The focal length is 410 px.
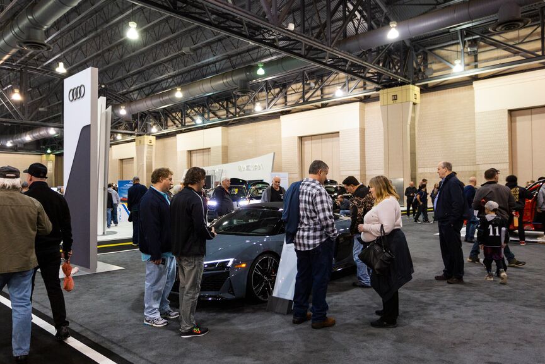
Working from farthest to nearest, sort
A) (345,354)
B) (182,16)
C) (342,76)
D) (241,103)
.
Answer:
(241,103), (342,76), (182,16), (345,354)

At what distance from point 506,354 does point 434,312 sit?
117 cm

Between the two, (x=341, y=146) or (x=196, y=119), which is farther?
(x=196, y=119)

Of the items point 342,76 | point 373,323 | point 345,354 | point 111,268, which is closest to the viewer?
point 345,354

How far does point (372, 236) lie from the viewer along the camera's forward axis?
4.26m

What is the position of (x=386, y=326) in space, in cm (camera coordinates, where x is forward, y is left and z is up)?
(416, -114, -145)

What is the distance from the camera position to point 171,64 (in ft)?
66.8

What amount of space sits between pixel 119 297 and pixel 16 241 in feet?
7.91

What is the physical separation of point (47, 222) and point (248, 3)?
842 centimetres

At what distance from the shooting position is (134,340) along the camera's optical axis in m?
3.84

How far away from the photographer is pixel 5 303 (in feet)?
16.8

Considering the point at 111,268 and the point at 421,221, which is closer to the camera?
the point at 111,268

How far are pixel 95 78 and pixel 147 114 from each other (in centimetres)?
2374

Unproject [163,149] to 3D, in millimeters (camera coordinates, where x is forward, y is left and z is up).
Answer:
(32484, 8652, 2581)

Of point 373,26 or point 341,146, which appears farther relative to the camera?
point 341,146

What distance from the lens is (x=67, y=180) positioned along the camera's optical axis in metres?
7.02

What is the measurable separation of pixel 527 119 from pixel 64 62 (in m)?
20.6

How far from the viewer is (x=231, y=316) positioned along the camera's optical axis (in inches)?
181

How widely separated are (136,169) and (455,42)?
77.0 feet

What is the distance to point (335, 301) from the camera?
5134 mm

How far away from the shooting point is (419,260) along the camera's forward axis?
770 centimetres

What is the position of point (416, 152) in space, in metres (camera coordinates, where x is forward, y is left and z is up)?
(18.62, -6.39, 1.31)

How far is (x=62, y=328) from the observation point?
3.86 meters
